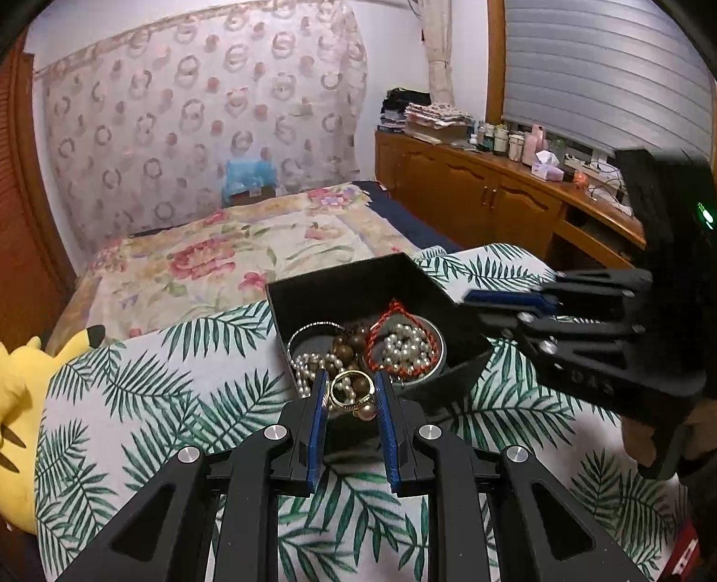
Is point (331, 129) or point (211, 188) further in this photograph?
point (331, 129)

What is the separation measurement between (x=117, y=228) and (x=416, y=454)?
221.6cm

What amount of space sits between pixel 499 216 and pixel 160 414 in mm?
1463

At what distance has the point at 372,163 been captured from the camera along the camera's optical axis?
2.13 m

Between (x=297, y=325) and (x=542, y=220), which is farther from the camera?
(x=542, y=220)

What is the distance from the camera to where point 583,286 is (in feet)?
0.44

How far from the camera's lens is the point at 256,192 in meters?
1.69

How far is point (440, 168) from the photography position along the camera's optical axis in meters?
1.53

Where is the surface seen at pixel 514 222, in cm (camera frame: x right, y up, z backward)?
(73.6, 33.3, -119.1)

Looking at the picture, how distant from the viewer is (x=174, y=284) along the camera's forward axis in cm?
78.9

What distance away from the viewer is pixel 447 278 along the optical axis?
32.8 cm

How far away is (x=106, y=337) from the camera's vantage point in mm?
553

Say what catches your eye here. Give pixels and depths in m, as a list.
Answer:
- palm-leaf cloth (134,386): 0.195 m
- small round tin (441,362): 0.211 m

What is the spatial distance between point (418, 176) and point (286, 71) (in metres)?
1.15

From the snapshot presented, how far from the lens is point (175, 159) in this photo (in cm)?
143.6

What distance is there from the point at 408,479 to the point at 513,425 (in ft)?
0.56

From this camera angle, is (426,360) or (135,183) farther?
(135,183)

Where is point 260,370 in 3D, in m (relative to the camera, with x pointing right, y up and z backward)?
(-0.082, -0.066, -0.223)
